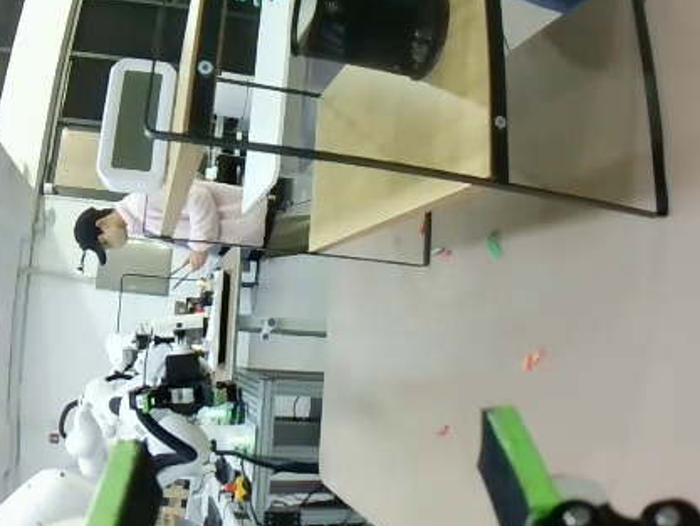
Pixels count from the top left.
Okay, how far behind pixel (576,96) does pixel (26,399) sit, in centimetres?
432.2 centimeters

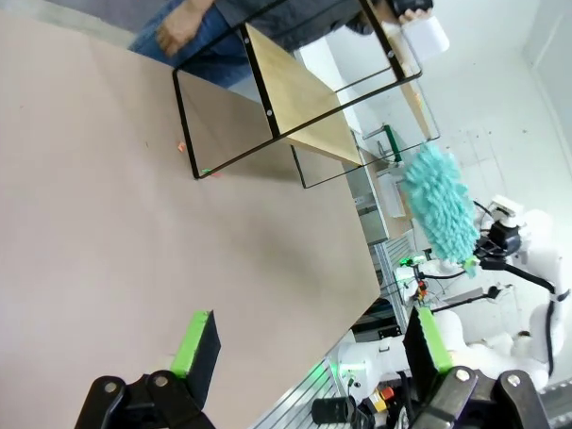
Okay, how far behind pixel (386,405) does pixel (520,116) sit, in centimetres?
204.3 centimeters

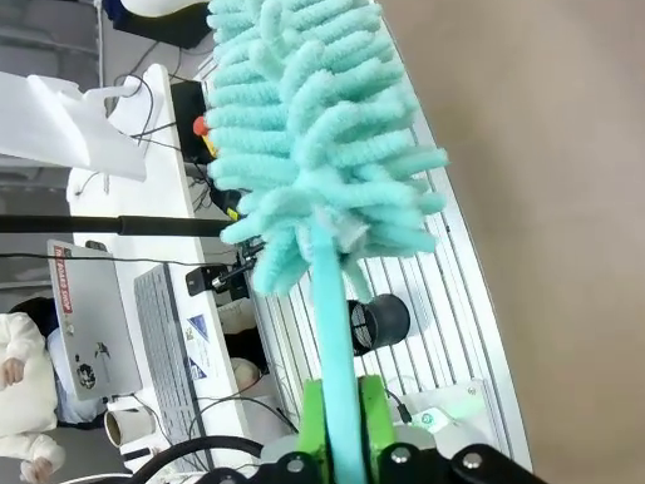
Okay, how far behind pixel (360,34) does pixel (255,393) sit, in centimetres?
64.2 centimeters

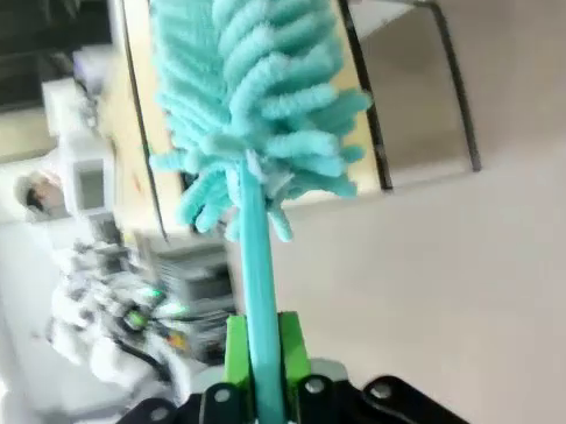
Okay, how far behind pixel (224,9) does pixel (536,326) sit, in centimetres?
31.5 centimeters

